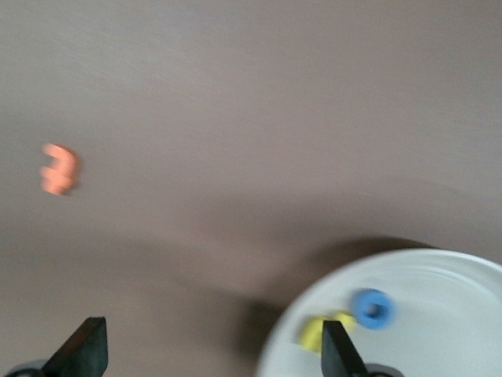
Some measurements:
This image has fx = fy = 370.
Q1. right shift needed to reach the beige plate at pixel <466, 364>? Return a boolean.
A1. True

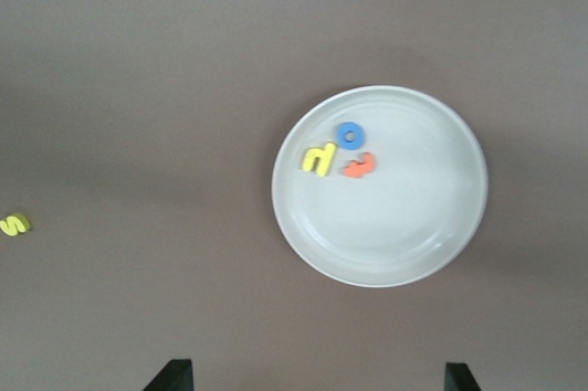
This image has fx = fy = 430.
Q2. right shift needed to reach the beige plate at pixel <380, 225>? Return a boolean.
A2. True

